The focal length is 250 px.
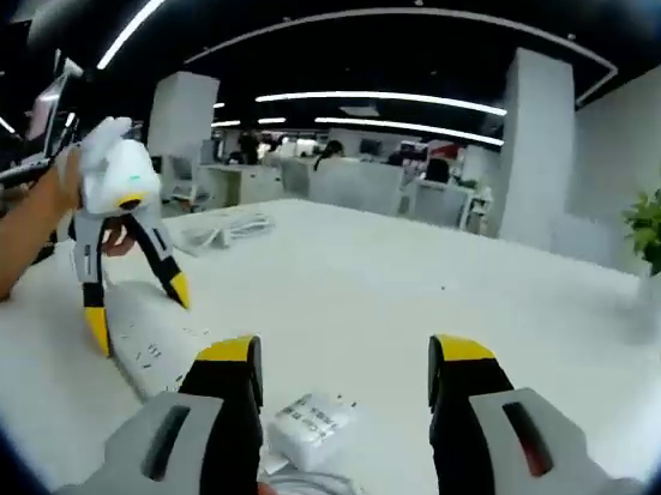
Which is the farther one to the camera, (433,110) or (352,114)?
(352,114)

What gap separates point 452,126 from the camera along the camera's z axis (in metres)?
4.01

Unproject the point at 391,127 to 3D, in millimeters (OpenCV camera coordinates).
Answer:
(1178, -2333, 4444)

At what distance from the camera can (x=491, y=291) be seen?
15.68 inches

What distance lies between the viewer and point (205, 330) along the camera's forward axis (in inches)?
9.34

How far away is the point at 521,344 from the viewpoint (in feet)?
0.80

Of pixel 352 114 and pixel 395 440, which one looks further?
pixel 352 114

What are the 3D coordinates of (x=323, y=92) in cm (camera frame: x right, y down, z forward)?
(-17.5, -298.5, 425.5)

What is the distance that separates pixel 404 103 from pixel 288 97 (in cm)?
237.0

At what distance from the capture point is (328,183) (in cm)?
134.1

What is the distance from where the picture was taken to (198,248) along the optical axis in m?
0.46

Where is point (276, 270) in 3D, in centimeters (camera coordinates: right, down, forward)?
(-9.0, 3.9, 41.7)

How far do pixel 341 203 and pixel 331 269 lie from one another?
35.69 inches

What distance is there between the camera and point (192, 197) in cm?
284.5

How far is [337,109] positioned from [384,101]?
3.162ft

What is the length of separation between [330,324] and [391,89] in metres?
4.74

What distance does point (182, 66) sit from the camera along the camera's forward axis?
10.765ft

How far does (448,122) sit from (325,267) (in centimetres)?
483.9

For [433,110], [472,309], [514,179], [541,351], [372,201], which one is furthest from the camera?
[433,110]

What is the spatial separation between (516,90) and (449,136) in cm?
241.7

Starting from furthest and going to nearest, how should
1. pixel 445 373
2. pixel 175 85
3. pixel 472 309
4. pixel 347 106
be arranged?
pixel 347 106
pixel 175 85
pixel 472 309
pixel 445 373

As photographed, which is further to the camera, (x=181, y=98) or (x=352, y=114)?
(x=352, y=114)

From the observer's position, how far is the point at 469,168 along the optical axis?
4072mm
